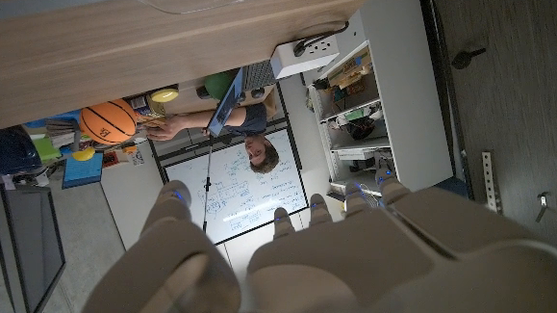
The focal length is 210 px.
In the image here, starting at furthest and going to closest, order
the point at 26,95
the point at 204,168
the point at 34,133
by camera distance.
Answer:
1. the point at 204,168
2. the point at 34,133
3. the point at 26,95

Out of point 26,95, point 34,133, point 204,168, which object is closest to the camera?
point 26,95

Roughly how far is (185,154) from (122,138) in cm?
155.8

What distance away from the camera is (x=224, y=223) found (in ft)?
6.401

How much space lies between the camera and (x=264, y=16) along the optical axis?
34.4 cm

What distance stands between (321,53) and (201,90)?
41.4cm

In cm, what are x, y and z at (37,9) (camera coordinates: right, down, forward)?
(-22.8, -12.8, 20.3)

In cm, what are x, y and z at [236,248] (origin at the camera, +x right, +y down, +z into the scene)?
(-45.9, 91.4, 222.5)

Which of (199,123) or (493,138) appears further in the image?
(493,138)

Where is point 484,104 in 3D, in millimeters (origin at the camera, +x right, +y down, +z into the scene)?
(1173, -268, 1273)

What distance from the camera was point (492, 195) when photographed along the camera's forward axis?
1334 millimetres

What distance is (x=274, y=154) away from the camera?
1.534 m

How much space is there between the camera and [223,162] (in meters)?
1.942

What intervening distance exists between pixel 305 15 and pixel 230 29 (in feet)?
0.442

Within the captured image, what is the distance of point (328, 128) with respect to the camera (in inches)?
88.61

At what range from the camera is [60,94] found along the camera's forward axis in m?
0.354

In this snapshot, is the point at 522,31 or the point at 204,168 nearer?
the point at 522,31

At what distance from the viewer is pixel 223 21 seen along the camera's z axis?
0.320 meters

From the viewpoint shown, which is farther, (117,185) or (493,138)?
(117,185)

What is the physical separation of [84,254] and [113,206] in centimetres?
52.6

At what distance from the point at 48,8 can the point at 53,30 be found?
0.035 metres

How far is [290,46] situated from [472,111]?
1436mm

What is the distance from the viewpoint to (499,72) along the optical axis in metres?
1.180
